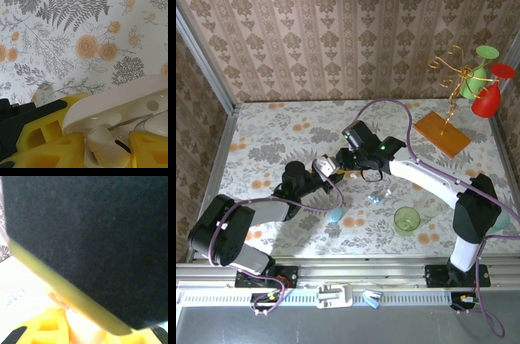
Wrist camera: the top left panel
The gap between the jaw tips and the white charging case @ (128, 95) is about 3 cm.
